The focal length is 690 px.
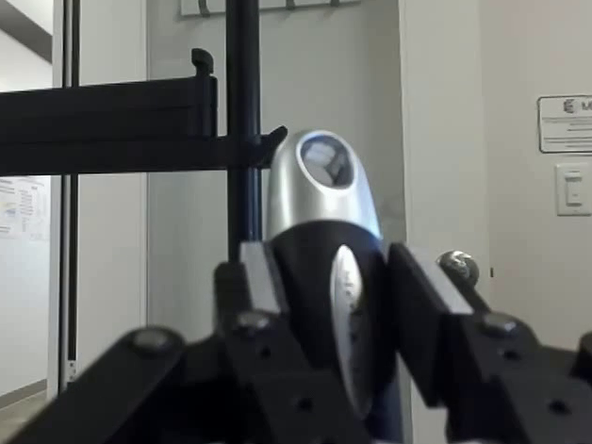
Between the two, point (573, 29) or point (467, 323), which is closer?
point (467, 323)

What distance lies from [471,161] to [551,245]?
307mm

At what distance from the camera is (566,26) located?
1.709 meters

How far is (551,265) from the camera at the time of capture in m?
1.705

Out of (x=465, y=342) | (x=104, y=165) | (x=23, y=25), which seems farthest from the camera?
(x=23, y=25)

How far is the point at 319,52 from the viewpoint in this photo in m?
1.671

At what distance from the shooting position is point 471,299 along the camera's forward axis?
0.152 meters

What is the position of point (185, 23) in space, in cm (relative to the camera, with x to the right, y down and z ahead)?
(-25.9, -46.6, 159.2)

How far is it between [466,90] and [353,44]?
28.3 centimetres

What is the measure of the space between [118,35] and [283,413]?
1.498m

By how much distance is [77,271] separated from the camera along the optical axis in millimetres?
1616

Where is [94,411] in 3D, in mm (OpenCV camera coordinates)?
(-29, 28, 99)

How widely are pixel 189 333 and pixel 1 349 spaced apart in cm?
283.1

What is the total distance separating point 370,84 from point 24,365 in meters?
3.557

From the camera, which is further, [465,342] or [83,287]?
[83,287]

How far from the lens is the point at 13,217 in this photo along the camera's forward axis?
158.12 inches

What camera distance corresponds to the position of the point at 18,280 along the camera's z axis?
13.590 ft

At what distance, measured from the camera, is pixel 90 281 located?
63.96 inches

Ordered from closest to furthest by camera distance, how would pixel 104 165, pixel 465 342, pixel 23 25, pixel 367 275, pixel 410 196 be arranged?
1. pixel 465 342
2. pixel 367 275
3. pixel 104 165
4. pixel 410 196
5. pixel 23 25

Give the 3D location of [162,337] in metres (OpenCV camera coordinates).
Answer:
(-0.023, 0.020, 0.119)

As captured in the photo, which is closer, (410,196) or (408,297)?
(408,297)

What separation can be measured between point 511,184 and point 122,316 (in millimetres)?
976

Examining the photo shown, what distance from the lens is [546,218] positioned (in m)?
1.705
